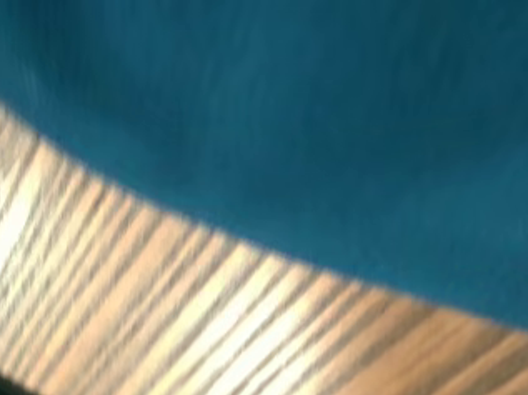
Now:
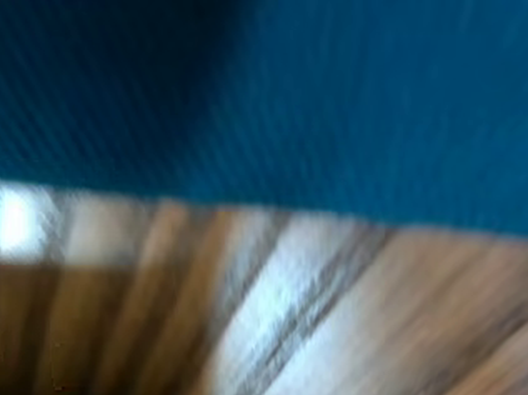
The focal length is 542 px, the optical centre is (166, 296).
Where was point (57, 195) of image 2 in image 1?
[308, 271]
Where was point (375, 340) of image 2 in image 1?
[411, 357]
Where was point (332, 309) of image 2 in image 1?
[397, 339]
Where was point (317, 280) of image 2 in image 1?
[396, 325]
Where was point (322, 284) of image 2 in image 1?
[397, 326]
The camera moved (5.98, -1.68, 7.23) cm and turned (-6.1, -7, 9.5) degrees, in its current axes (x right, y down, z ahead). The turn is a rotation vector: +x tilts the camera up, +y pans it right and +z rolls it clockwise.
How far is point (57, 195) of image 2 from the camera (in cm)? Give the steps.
Same point in image 1: (308, 271)
Lens distortion: small
Corrected for the turn = (308, 271) rotated by (6.1, 7, -9.5) degrees = (372, 180)
Disparity in x = 372 - 57 = 315 px
Pixels from centre = 372 - 166 = 206 px
Depth = (focal length × move right - pixels from centre × move ahead) / disparity = (542 × 5.98 - 206 × 7.23) / 315 = (3241.16 - 1489.38) / 315 = 1751.78 / 315 = 5.6 cm
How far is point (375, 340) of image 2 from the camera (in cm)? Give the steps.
Same point in image 1: (411, 357)
Lens distortion: small
Corrected for the turn = (411, 357) rotated by (6.1, 7, -9.5) degrees = (497, 252)
Disparity in x = 497 - 375 = 122 px
Pixels from centre = 497 - 166 = 331 px
Depth = (focal length × move right - pixels from centre × move ahead) / disparity = (542 × 5.98 - 331 × 7.23) / 122 = (3241.16 - 2393.13) / 122 = 848.03 / 122 = 7.0 cm
